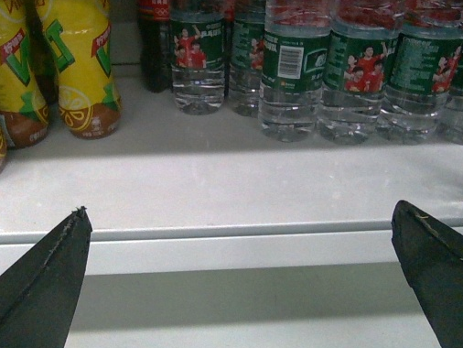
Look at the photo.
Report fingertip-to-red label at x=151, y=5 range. approx 0.406 m
